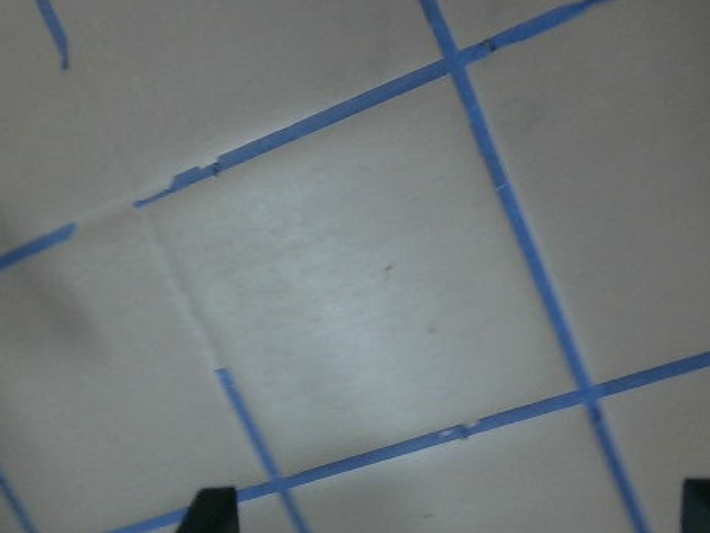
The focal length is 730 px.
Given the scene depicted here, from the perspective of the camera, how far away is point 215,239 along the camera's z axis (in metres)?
0.53

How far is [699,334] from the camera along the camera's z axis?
1.529ft

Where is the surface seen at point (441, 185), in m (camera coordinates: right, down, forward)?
(0.057, -0.053, 0.478)

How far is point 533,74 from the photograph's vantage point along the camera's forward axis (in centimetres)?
44.2

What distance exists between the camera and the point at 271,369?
0.55 meters

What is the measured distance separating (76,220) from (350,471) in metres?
0.28

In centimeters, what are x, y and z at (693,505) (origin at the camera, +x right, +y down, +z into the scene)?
(6.4, 4.6, 13.7)

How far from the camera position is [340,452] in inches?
21.96

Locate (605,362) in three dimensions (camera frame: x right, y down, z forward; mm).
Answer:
(170, 65, 487)

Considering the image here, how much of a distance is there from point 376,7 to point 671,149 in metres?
0.20

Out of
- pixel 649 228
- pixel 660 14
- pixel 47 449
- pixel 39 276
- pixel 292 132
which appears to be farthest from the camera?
pixel 47 449

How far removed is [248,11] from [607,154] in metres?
0.25

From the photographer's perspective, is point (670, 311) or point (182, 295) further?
point (182, 295)

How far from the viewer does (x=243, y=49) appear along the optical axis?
482 mm

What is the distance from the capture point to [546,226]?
469 mm

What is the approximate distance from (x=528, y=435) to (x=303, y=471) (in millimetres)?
176

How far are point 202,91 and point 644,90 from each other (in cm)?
28.7

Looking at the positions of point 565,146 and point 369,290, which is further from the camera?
point 369,290

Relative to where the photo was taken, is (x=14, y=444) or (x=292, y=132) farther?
(x=14, y=444)

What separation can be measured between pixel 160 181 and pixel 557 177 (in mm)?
275

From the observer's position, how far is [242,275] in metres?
0.53

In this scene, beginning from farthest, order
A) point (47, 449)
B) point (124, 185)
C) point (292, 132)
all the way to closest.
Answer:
point (47, 449)
point (124, 185)
point (292, 132)

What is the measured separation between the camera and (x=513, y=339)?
498 millimetres
